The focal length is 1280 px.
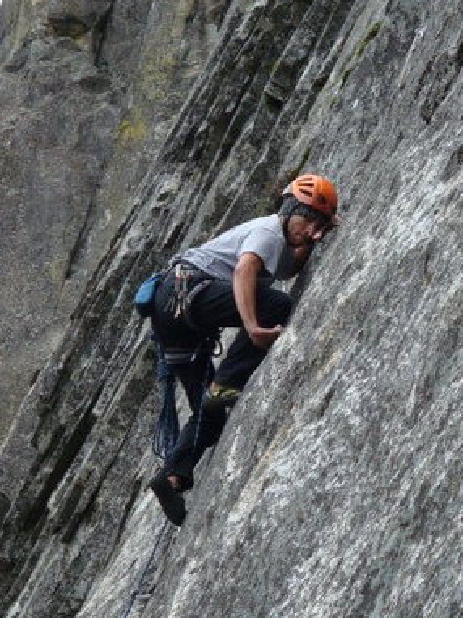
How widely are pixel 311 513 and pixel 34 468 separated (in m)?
10.4

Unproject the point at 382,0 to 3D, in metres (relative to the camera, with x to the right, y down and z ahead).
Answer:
(1.32, -2.70, 11.33)

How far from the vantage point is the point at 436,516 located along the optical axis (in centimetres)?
499

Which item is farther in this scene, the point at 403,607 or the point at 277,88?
the point at 277,88

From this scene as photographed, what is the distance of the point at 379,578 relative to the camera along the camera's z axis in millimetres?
5180

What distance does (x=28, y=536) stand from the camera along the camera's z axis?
51.4 feet

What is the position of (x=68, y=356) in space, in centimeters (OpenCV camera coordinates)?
(-213, 63, 1686)

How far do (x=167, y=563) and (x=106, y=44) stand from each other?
22838 mm

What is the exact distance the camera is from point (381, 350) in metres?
6.51

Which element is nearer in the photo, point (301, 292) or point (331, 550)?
point (331, 550)

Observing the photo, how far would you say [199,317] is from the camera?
938 centimetres

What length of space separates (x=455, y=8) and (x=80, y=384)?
349 inches

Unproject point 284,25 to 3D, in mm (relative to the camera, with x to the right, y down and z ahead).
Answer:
(596, -3212, 14662)

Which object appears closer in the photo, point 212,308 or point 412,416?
point 412,416

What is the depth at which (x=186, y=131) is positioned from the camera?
660 inches

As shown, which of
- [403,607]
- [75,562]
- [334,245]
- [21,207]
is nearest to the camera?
[403,607]

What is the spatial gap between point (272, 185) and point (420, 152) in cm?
501

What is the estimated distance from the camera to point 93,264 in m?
26.6

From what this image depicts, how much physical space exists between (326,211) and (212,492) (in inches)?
81.7

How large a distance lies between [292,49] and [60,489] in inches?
216

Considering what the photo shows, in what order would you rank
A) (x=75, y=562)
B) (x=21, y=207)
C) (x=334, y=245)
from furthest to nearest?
(x=21, y=207) → (x=75, y=562) → (x=334, y=245)

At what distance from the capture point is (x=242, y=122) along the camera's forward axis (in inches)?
590

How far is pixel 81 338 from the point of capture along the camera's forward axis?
16899mm
